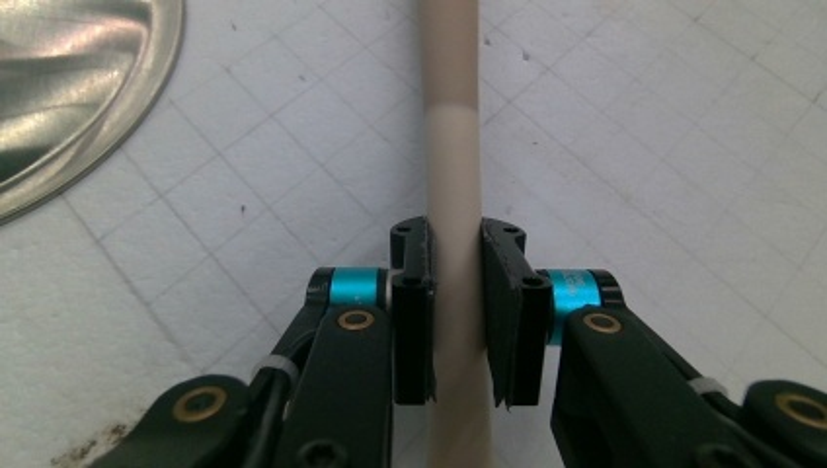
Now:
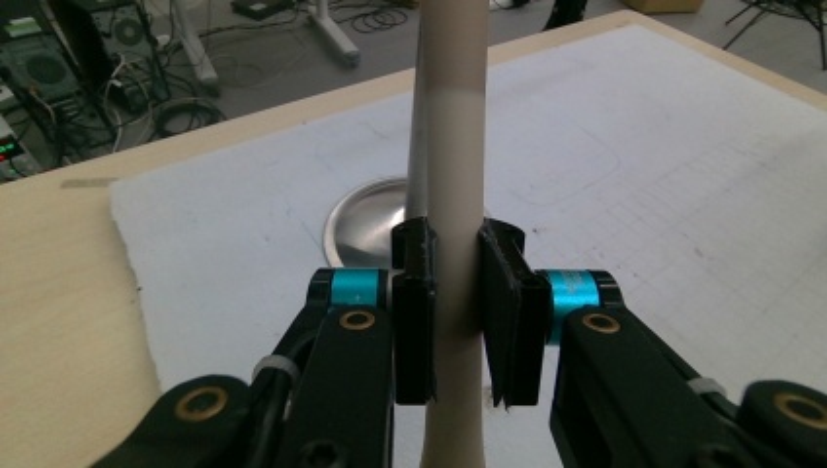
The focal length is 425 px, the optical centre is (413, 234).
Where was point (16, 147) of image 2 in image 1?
out of view
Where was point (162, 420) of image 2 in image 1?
on the gripper
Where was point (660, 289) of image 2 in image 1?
[585, 78]
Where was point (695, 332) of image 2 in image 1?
[662, 173]
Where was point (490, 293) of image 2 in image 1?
on the gripper
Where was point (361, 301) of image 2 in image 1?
on the gripper
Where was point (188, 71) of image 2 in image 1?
out of view
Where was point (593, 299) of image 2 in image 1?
on the gripper
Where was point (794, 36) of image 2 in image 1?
out of view
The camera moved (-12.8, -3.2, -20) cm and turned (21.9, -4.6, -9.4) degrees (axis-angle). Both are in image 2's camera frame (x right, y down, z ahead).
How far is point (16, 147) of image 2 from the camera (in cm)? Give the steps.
Match in image 1: out of view, so can't triangulate
Depth ≈ 117.0 cm
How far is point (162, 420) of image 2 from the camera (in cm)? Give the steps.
Match in image 1: it moves with the camera, so can't triangulate
Depth ≈ 5.1 cm
